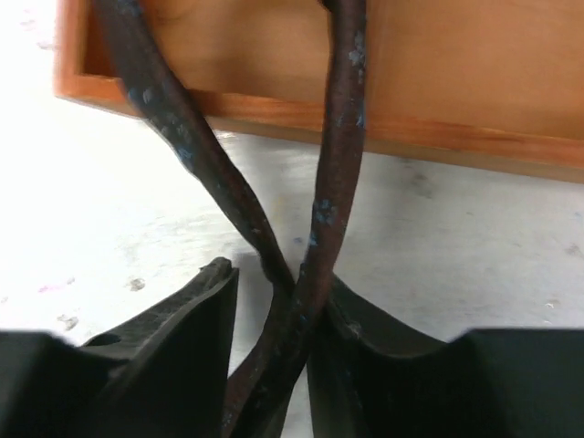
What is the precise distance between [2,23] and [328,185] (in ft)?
0.53

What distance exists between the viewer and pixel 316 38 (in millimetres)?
145

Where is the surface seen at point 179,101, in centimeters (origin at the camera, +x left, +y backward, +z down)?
(2.7, -9.5, -2.8)

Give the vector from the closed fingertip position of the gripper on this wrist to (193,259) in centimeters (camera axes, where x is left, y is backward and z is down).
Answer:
(3.1, -1.2, -0.1)

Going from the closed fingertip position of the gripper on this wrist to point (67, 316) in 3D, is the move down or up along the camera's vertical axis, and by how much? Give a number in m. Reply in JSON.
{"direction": "down", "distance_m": 0.025}

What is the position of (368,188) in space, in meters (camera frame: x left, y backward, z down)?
(-0.029, -0.152, -0.012)

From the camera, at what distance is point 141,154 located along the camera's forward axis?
0.520 feet

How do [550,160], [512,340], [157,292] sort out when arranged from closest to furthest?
[512,340]
[550,160]
[157,292]

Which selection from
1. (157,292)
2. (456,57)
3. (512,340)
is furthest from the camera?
(157,292)

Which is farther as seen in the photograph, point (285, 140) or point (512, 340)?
point (285, 140)

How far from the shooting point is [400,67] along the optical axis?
14.3 centimetres

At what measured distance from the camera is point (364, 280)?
156 mm

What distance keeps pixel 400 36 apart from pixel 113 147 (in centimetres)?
11.9

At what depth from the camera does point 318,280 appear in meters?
0.10

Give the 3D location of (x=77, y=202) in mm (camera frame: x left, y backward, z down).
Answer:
(91, -163, -7)

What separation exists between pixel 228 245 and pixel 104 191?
0.187ft

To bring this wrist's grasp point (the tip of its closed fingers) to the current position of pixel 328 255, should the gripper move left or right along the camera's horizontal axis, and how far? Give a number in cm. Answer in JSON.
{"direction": "right", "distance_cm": 1.8}

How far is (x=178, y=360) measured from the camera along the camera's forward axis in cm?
7.0

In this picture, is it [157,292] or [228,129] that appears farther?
[157,292]

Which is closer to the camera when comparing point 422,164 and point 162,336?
point 162,336

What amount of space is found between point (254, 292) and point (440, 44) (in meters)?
0.12

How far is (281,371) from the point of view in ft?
0.32

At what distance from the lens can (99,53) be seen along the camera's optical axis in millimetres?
113

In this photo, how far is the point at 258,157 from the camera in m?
0.15

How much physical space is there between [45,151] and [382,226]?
0.14m

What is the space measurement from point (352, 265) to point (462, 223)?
0.04 m

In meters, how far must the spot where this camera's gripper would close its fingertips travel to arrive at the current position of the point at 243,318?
0.03
